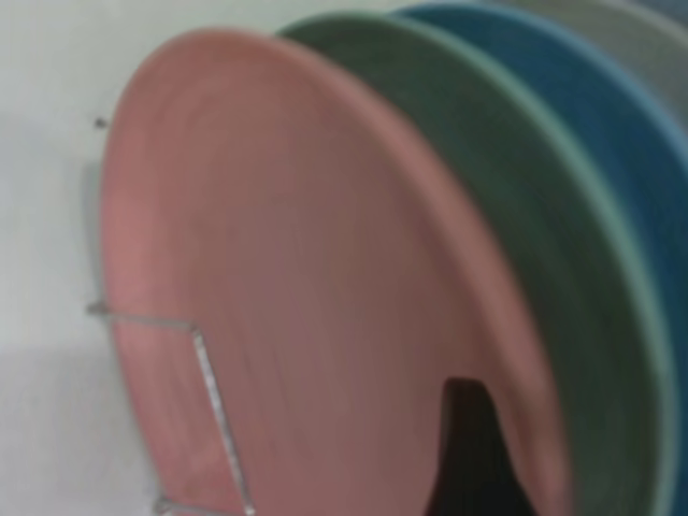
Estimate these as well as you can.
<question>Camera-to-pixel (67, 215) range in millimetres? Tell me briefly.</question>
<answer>269 mm or so.</answer>
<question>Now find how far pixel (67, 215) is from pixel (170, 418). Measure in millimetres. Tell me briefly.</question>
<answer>That's roughly 93 mm.</answer>
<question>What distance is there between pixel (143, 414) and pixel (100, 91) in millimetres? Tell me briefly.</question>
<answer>I get 138 mm.</answer>
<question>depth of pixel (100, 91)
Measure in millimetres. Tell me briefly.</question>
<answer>Roughly 282 mm.</answer>
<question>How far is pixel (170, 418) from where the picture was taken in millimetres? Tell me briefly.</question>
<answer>Roughly 265 mm.</answer>
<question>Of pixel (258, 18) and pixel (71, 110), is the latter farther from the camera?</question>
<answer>No</answer>
